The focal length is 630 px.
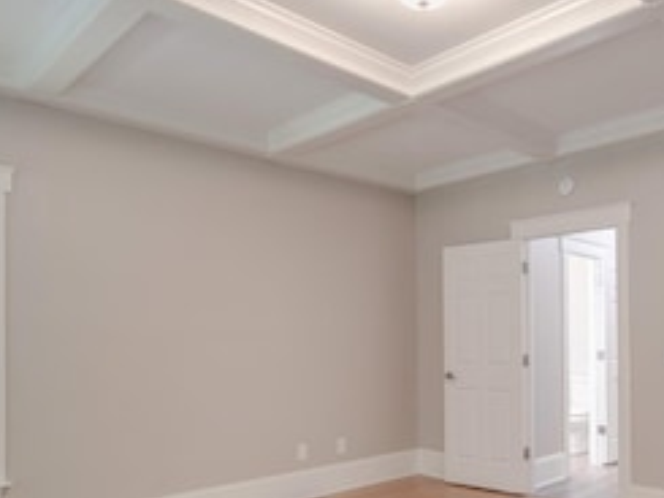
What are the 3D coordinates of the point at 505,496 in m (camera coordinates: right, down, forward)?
(1.46, 2.06, 4.79)

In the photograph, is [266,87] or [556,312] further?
[556,312]

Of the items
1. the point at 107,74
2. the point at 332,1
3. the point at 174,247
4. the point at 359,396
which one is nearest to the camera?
the point at 332,1

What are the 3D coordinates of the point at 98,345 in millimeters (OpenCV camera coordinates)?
(-1448, 668, 4290)

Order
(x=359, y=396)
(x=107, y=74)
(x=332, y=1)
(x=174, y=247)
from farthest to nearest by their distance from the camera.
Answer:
(x=359, y=396)
(x=174, y=247)
(x=107, y=74)
(x=332, y=1)

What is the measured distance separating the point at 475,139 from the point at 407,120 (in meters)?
0.66

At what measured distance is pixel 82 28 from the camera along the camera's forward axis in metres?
3.29

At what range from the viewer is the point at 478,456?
207 inches

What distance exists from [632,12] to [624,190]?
6.63 feet

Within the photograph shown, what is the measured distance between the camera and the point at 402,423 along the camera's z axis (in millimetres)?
5812

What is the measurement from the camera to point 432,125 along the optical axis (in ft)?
14.9

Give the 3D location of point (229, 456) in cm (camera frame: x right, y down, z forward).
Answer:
(-72, 158, 469)

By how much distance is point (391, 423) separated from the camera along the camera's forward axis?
5730 mm

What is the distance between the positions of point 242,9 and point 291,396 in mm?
3022

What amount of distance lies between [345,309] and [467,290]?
1.11 m

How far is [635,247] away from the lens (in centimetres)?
434

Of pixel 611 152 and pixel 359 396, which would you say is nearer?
pixel 611 152

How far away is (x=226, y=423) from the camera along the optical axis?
4.73m

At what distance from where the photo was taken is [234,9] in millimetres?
3135

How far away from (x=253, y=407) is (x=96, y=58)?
260 cm

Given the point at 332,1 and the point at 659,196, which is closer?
the point at 332,1

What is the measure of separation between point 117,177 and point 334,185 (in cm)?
184

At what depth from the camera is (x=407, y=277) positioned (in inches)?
240
